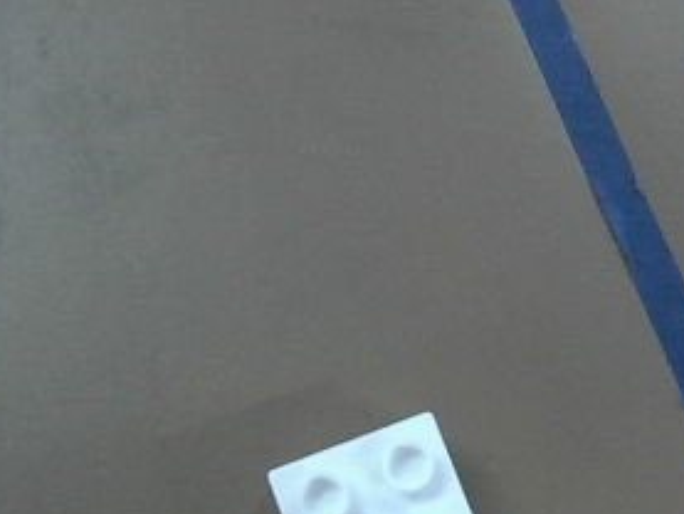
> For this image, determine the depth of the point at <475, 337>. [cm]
I'd estimate 22.7 cm.
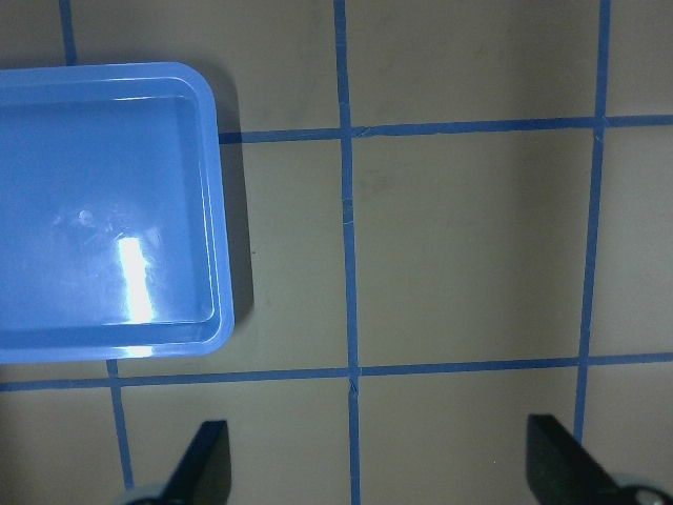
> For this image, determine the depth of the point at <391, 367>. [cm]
I'd estimate 50.1 cm.
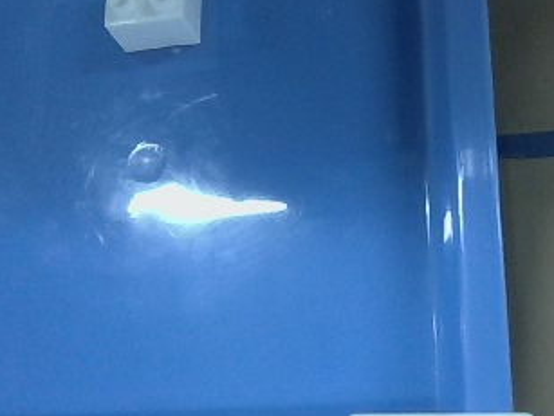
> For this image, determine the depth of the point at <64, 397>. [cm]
I'd estimate 29.5 cm.
